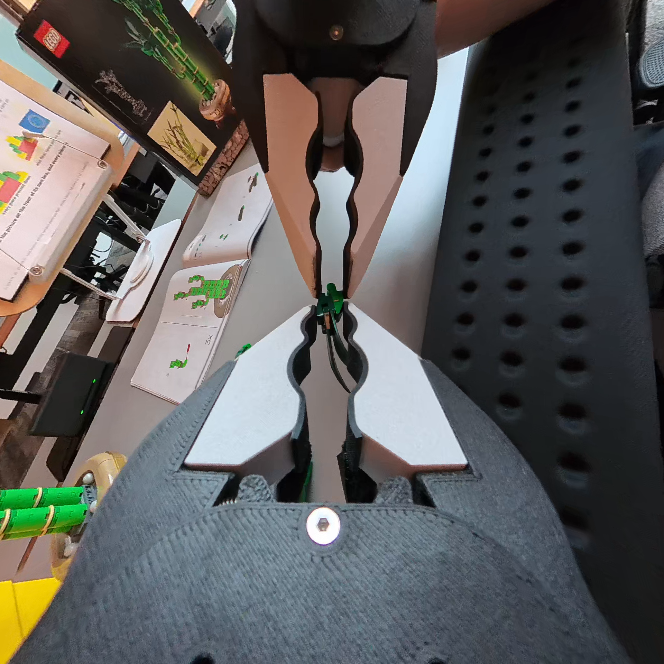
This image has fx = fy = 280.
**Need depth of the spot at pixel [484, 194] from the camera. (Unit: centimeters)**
18.6 centimeters

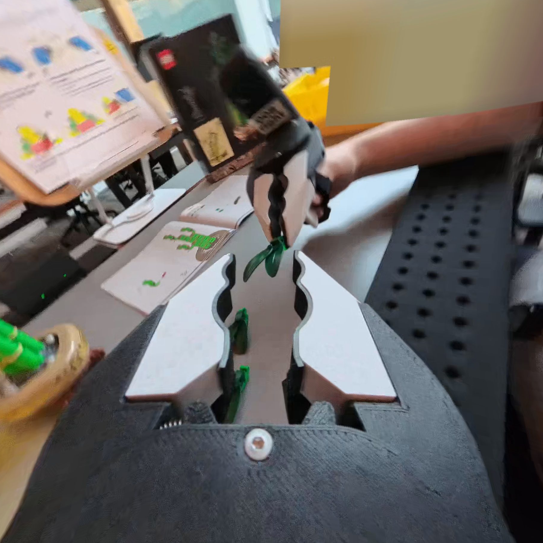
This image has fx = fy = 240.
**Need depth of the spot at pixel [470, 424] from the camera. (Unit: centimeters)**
14.4 centimeters

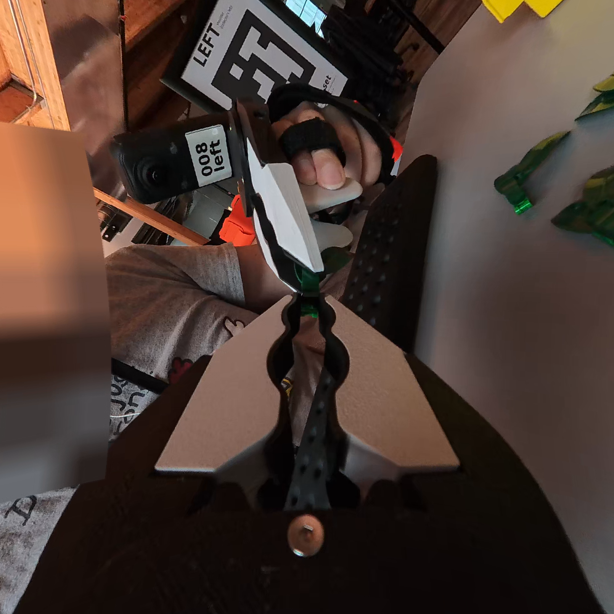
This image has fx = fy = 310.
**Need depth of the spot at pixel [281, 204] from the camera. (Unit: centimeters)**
15.6 centimeters

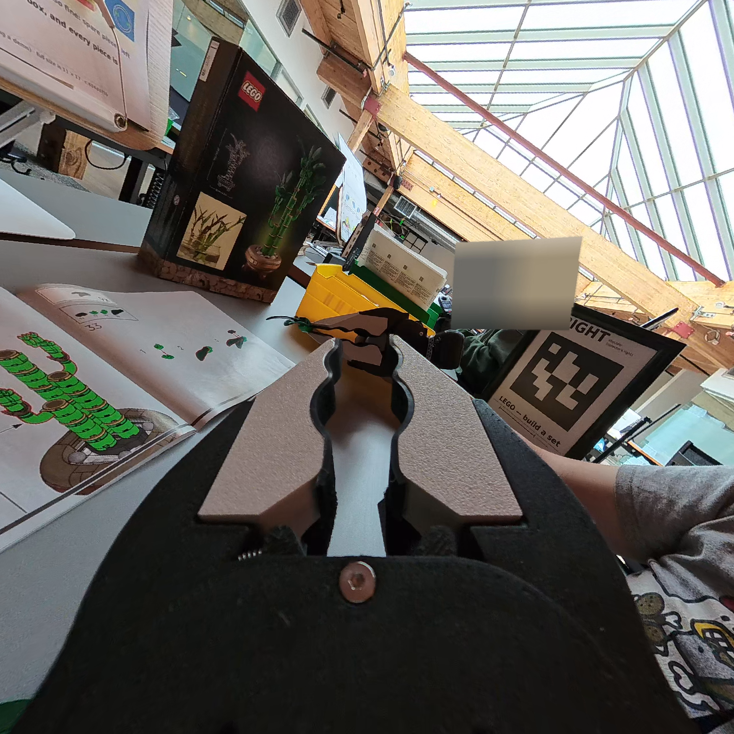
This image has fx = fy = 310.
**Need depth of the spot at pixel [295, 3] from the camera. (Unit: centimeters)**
467.7 centimeters

